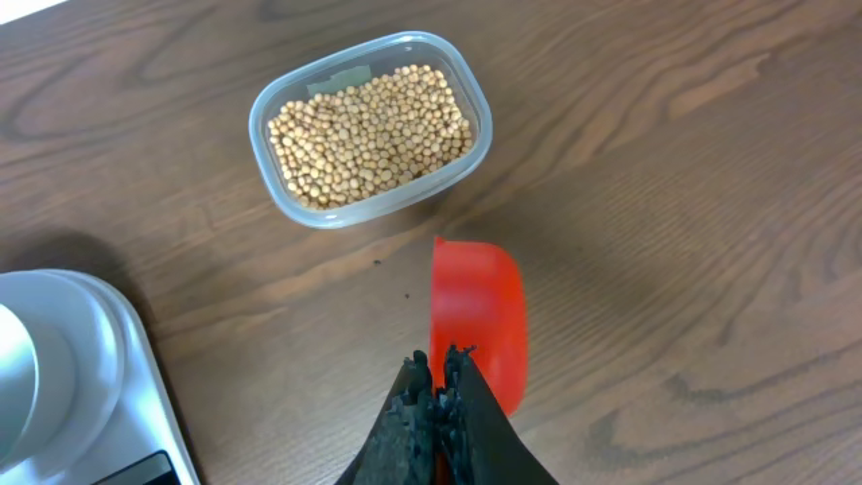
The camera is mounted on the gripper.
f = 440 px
Which border of the image, right or left, is farther from the white scale at (115,446)?
Answer:
Right.
Which vertical edge of the picture, right or left, is furthest from the white scale at (115,446)?
Answer:
Right.
